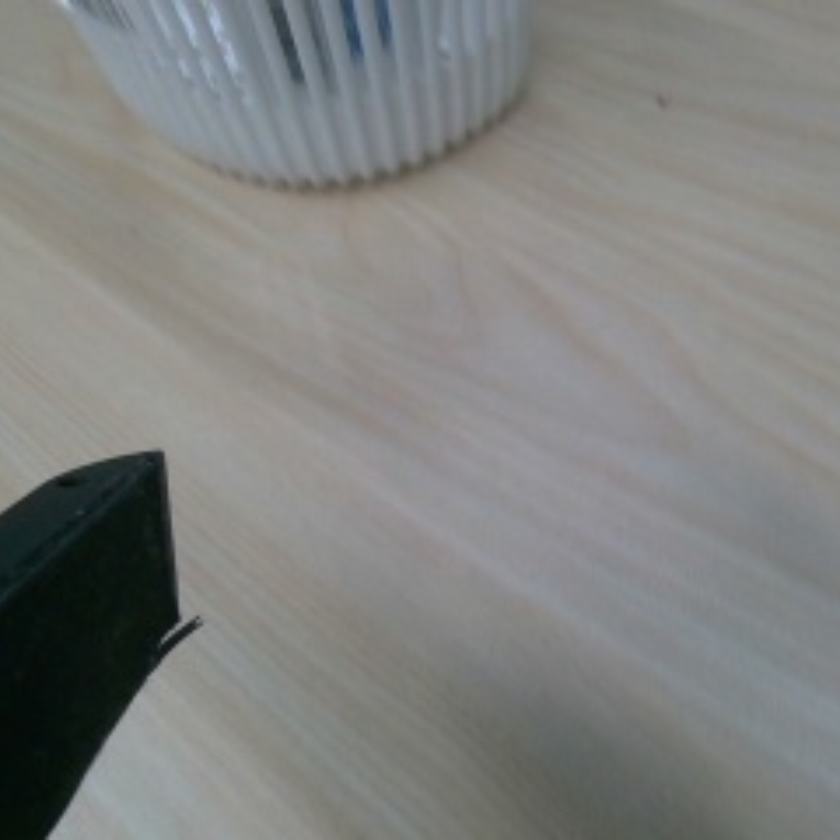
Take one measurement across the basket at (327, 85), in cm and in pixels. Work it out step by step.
Physical span ≈ 11.9 cm
Edges: (117, 94), (519, 94)
Apparent span = 519 − 117 = 402 px
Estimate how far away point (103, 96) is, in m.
0.26
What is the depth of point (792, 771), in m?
0.14
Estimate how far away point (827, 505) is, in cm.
16.3
